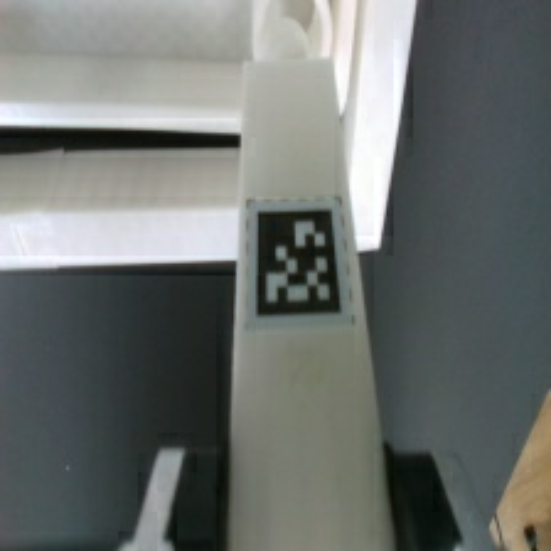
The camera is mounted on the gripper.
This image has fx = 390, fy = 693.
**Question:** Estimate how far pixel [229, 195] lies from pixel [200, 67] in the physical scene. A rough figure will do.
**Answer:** It comes to 4cm.

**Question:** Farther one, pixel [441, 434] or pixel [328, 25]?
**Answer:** The more distant is pixel [441, 434].

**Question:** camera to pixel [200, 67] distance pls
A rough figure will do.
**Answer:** I'd say 19cm.

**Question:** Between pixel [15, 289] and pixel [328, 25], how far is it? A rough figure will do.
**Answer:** My estimate is 22cm.

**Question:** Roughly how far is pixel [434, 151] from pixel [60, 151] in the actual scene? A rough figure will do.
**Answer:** Estimated: 21cm.

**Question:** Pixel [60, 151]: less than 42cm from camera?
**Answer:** yes

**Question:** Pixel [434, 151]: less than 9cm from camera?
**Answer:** no

